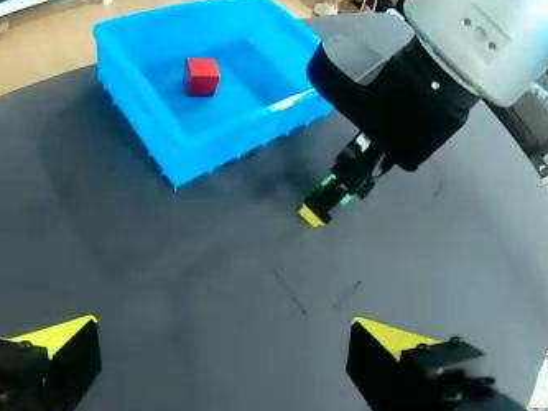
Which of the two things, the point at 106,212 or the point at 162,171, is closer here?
the point at 106,212

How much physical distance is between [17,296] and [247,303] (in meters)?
0.179

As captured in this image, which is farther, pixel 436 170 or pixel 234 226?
pixel 436 170

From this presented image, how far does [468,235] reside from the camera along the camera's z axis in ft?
1.350

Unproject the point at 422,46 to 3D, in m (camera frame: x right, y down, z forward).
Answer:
(0.094, -0.095, 0.183)

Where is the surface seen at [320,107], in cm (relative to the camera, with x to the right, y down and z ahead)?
(5.1, -10.5, 36.2)

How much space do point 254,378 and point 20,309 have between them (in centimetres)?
18.1

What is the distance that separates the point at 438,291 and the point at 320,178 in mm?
184

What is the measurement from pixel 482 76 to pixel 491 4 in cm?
4.2

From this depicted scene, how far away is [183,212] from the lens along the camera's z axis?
0.280 meters

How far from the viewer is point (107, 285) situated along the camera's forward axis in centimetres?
22.9

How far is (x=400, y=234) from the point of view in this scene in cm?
36.3

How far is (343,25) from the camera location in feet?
1.840

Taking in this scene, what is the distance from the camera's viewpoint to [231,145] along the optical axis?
287 millimetres

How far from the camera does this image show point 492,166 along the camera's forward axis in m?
0.534

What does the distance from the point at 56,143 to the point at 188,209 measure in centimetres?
13.8

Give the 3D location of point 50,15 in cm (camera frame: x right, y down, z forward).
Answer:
(-107.2, -95.2, 125.6)

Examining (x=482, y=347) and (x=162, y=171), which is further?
(x=482, y=347)

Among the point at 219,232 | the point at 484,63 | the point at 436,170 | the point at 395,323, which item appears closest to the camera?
the point at 484,63

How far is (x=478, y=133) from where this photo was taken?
56.8cm

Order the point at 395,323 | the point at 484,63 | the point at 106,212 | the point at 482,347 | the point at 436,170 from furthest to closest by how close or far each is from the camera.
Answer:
1. the point at 436,170
2. the point at 482,347
3. the point at 395,323
4. the point at 106,212
5. the point at 484,63

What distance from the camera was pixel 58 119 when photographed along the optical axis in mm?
276

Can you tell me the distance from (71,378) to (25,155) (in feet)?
0.836
